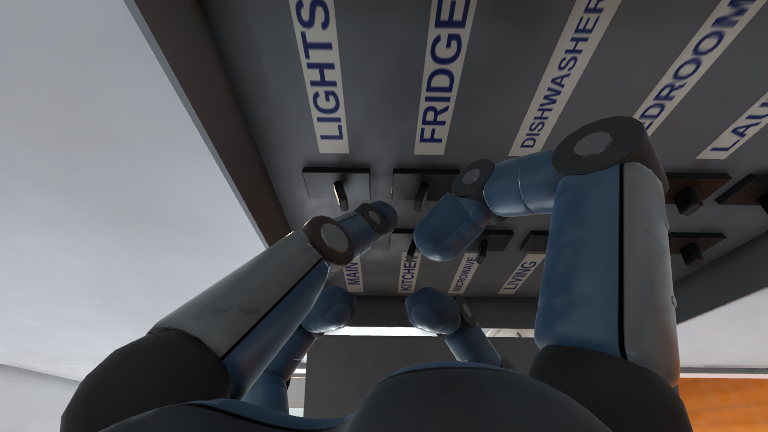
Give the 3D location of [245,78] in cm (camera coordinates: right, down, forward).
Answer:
(-7.5, -7.5, 14.9)

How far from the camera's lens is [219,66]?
140mm

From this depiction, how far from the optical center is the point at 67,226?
0.301 metres

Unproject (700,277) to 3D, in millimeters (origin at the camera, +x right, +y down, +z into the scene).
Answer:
(345, 67, 299)

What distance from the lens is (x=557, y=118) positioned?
16.5cm

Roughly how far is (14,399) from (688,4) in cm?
160.9

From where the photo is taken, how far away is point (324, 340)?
0.329 metres

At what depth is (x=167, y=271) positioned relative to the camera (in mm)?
376

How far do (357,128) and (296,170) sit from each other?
0.058 meters

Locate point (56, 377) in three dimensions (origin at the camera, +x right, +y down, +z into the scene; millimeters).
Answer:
(-1141, 563, 955)

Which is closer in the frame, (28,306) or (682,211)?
(682,211)

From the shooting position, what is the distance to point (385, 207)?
15.8cm

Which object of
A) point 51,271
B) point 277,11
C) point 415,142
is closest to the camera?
point 277,11

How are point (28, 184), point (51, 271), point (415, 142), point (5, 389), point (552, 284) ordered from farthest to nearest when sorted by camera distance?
point (5, 389), point (51, 271), point (28, 184), point (415, 142), point (552, 284)

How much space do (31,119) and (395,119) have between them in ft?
0.884

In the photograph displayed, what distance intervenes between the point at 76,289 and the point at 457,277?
570mm

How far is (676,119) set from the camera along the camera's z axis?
0.165m

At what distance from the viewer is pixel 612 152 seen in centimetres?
6.9

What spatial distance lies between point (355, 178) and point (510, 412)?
0.177 meters

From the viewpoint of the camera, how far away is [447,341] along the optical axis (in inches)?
6.09

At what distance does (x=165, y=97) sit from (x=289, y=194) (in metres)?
0.103

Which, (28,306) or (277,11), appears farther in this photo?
(28,306)

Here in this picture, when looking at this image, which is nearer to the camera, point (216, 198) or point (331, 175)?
point (331, 175)
